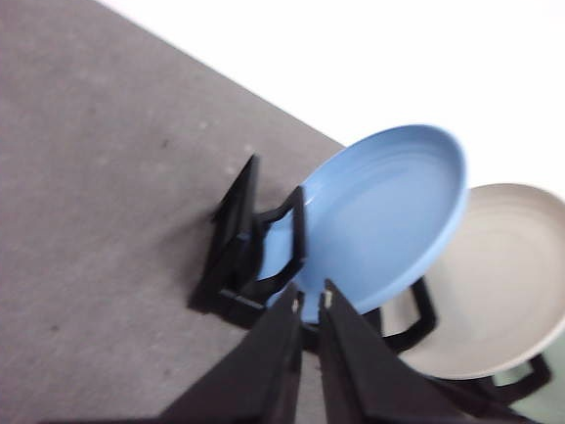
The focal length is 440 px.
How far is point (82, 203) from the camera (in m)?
0.35
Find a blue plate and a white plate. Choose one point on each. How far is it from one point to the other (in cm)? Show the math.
Blue plate: pixel (387, 199), depth ≈ 39.4 cm
White plate: pixel (508, 282), depth ≈ 39.8 cm
Gap across the image ≈ 13.1 cm
Depth gap = 39.8 − 39.4 = 0.4 cm
Total distance = √(gap across the image² + depth gap²) = √(13.1² + 0.4²) = 13.1 cm
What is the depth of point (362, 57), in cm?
71.6
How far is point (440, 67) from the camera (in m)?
0.73
